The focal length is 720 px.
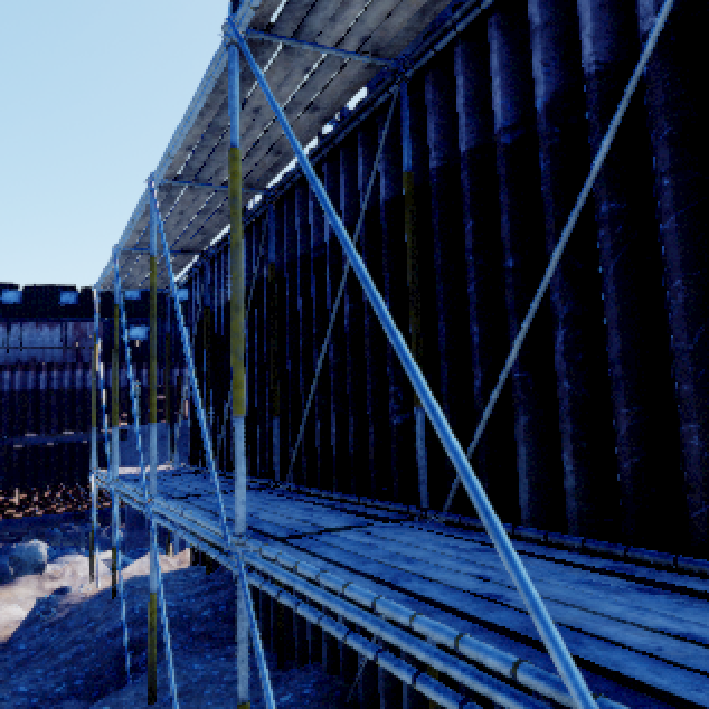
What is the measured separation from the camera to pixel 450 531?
17.1ft

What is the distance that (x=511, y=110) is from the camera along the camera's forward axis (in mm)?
5028

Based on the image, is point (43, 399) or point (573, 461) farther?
point (43, 399)

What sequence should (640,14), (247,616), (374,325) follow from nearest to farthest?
1. (640,14)
2. (247,616)
3. (374,325)

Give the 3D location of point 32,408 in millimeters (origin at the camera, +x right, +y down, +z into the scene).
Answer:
(-14896, 2389, 36787)

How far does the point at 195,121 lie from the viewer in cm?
758

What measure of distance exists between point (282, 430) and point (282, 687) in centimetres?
309

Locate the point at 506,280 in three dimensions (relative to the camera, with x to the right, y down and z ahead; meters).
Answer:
(1.12, -0.54, 5.03)

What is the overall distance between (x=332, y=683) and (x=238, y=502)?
364 centimetres

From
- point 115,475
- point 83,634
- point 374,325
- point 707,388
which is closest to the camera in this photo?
point 707,388

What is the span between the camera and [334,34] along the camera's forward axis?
5806 mm

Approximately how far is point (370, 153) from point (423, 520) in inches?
148

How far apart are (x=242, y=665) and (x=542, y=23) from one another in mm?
4898

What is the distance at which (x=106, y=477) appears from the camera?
13.9m

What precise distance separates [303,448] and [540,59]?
5.74 metres

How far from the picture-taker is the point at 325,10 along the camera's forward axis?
17.9 feet

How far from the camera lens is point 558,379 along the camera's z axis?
452 cm

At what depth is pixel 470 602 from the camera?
3226 mm

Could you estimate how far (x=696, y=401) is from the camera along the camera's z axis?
350 centimetres

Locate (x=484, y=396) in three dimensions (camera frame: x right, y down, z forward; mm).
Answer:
(1005, 312, 5349)

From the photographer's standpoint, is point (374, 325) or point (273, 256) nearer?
point (374, 325)

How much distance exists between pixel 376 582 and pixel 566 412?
1.57m

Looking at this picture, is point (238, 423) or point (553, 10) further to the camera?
point (238, 423)
